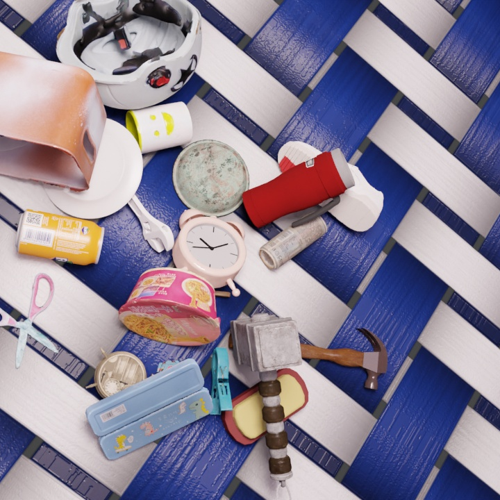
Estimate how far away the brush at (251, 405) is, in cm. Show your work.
Edge pixels: (227, 432), (302, 379)
Physical span across the line of sight ≈ 17.0 cm
Apparent span = √((302 − 227)² + (432 − 379)²) = 92 px
Focal length ≈ 640 px
Distance = focal length × physical span ÷ apparent span = 640 × 17.0 ÷ 92 = 118.3 cm
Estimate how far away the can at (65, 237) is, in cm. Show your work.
Edge pixels: (17, 230), (102, 246)
Physical span across the line of sight ≈ 15.2 cm
Apparent span = √((102 − 17)² + (246 − 230)²) = 86 px
Distance = focal length × physical span ÷ apparent span = 640 × 15.2 ÷ 86 = 113.1 cm
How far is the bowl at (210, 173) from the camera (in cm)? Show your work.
Edge pixels: (172, 177), (249, 177)
Physical span across the line of sight ≈ 14.9 cm
Apparent span = 249 − 172 = 77 px
Distance = focal length × physical span ÷ apparent span = 640 × 14.9 ÷ 77 = 123.8 cm
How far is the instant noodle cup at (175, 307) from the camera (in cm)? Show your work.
Edge pixels: (119, 318), (219, 318)
Physical span across the line of sight ≈ 17.6 cm
Apparent span = 219 − 119 = 100 px
Distance = focal length × physical span ÷ apparent span = 640 × 17.6 ÷ 100 = 112.6 cm
